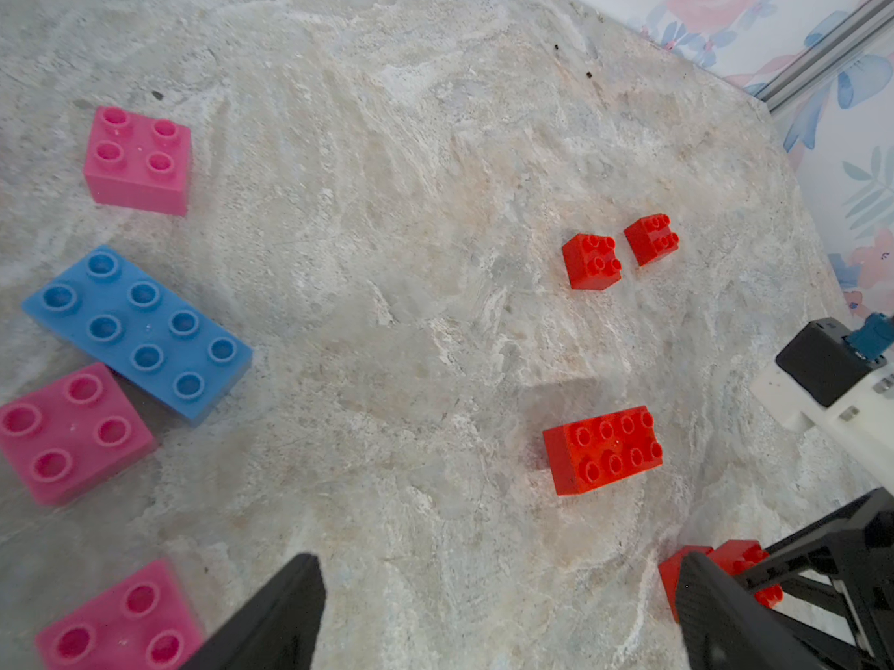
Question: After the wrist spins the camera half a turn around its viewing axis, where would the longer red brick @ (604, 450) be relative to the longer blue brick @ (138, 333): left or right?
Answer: left

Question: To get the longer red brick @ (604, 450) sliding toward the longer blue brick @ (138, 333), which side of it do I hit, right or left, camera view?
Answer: right

